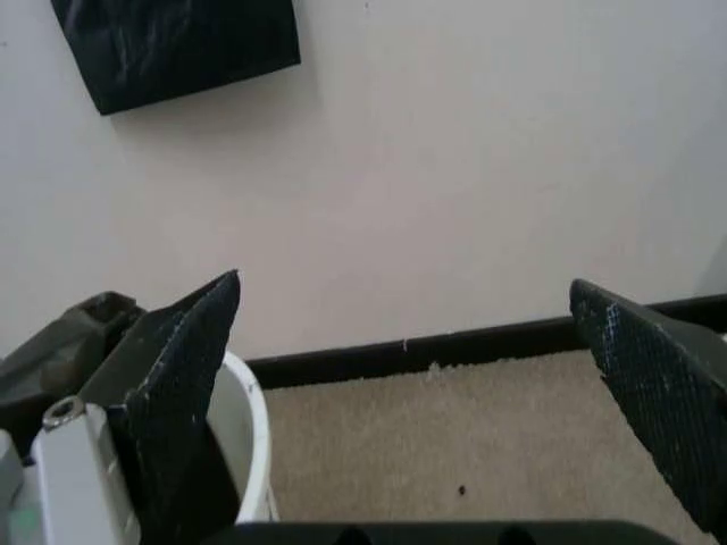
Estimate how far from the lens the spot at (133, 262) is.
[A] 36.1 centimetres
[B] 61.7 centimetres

B

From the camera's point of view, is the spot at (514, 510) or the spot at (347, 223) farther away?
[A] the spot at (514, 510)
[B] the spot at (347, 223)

B

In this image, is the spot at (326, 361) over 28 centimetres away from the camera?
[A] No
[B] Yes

B

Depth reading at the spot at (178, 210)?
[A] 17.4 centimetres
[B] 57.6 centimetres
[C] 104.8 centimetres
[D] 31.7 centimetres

B

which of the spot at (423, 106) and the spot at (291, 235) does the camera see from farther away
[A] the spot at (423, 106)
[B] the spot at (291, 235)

B

